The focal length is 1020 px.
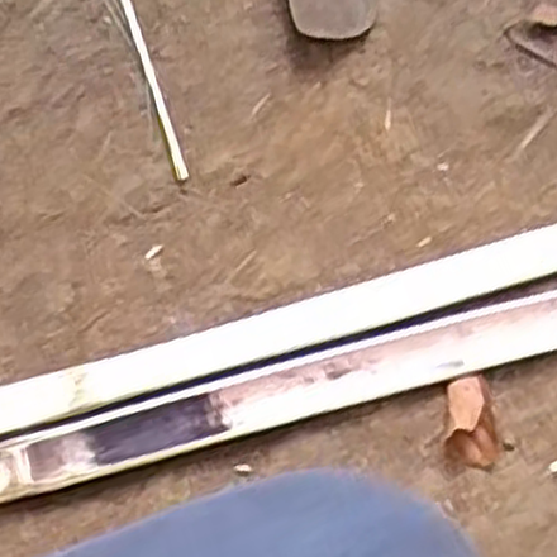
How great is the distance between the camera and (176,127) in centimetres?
78.6

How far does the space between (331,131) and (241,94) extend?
0.080 meters

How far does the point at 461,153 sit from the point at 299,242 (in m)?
0.146

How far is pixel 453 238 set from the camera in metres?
0.729

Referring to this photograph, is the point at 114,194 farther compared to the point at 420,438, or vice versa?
the point at 114,194

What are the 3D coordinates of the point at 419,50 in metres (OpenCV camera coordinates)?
(0.113, -0.184, 0.824)

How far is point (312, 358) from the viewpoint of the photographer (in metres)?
0.670

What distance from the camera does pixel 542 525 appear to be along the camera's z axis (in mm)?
632

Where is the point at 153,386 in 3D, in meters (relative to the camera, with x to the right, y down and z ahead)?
(-0.081, 0.070, 0.655)

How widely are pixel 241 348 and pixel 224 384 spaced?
28 mm

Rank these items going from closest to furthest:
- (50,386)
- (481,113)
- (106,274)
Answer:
(50,386) < (106,274) < (481,113)

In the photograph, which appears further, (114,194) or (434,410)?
(114,194)

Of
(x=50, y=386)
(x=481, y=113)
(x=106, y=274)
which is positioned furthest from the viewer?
(x=481, y=113)

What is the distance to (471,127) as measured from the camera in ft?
2.592

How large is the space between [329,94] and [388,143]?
0.067 meters

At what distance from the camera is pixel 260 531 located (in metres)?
0.379

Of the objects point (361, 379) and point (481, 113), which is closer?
point (361, 379)

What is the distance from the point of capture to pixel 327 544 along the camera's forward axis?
14.58 inches

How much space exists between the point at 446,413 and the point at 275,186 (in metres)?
0.214

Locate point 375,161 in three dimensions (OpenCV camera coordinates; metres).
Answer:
(0.072, -0.088, 0.766)

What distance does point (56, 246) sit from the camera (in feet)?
2.402

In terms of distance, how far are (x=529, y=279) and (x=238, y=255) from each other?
20.0cm

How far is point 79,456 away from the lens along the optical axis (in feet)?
2.088
